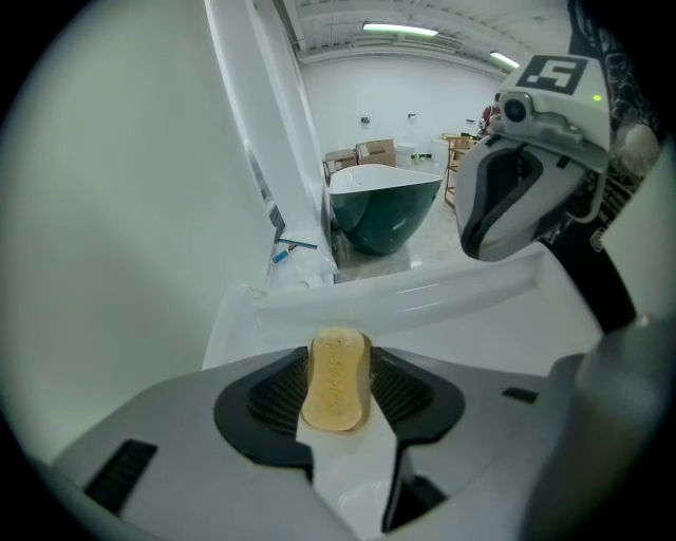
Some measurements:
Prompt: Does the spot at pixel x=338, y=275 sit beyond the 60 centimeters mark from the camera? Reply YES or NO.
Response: YES.

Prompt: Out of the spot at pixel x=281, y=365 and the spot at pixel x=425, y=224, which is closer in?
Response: The spot at pixel x=281, y=365.

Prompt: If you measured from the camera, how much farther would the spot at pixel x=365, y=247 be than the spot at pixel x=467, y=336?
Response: 110.2 centimeters.

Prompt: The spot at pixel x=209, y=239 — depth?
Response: 40.2 centimeters.

